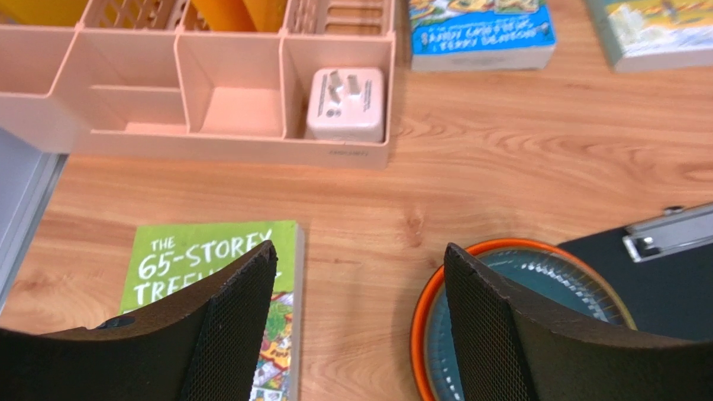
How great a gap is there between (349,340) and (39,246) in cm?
27.4

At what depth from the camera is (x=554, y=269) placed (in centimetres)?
26.8

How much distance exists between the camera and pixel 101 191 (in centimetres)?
34.1

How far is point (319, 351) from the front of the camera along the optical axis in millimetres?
284

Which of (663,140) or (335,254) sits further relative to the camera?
(663,140)

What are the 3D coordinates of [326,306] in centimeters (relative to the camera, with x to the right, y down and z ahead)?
(-2.3, 8.1, 29.6)

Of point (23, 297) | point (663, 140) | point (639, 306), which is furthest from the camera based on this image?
point (663, 140)

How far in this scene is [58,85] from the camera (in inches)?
10.96

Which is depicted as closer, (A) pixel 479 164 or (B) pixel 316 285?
(B) pixel 316 285

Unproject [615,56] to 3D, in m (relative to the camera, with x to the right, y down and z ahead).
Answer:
(0.245, -0.136, 0.357)

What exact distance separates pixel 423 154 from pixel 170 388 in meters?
0.30

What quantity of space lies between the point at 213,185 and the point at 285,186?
6.4 centimetres

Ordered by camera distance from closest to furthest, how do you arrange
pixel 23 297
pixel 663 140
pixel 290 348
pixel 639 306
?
pixel 290 348, pixel 639 306, pixel 23 297, pixel 663 140

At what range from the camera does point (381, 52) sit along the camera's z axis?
289 millimetres

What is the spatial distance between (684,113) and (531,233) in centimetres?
19.3

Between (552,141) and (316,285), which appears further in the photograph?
(552,141)

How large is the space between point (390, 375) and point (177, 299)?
222mm

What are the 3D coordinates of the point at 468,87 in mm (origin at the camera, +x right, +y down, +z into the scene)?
(107, -108, 365)

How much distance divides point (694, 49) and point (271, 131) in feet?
1.27

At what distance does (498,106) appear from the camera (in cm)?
35.6

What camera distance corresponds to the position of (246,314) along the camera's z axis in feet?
0.35

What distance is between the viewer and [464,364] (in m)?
0.12

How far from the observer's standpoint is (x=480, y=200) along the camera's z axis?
322mm
